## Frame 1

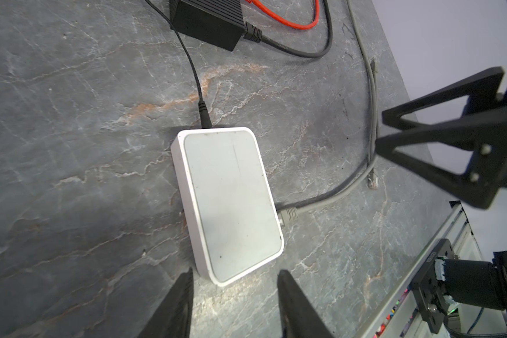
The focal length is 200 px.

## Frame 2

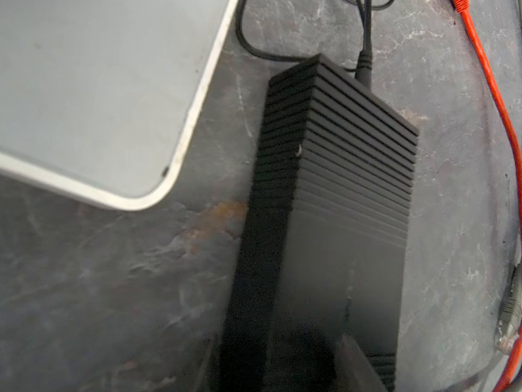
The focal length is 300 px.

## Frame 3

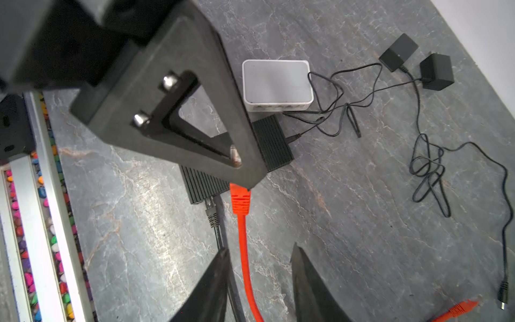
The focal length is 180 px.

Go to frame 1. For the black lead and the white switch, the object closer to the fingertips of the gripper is the white switch.
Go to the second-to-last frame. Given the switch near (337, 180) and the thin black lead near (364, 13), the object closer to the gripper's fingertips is the switch.
